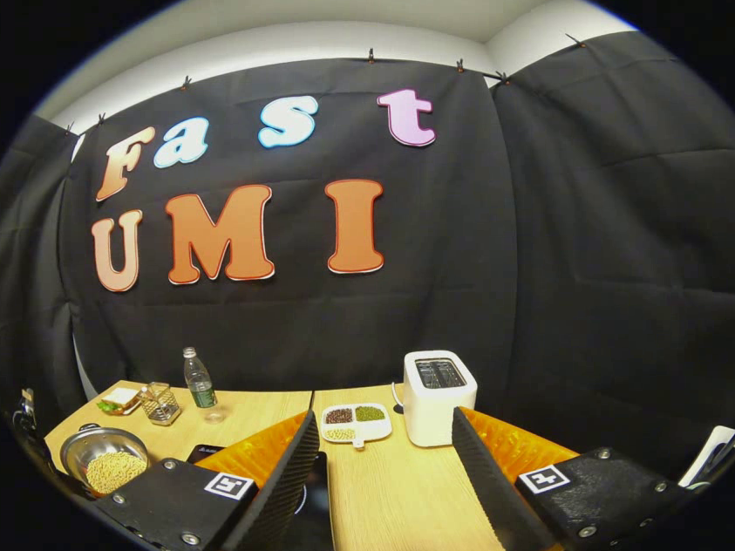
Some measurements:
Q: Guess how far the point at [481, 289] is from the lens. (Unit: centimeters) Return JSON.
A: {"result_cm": 79.1}
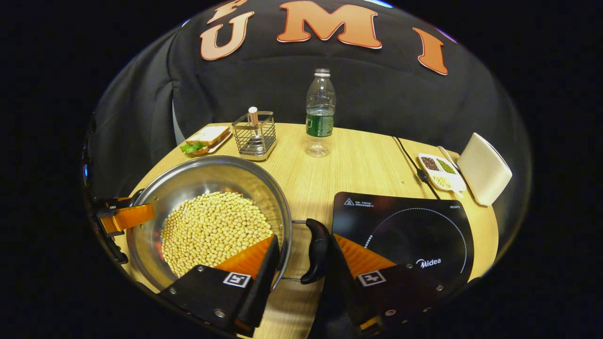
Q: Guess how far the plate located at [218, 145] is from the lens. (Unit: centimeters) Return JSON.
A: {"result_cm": 34.7}
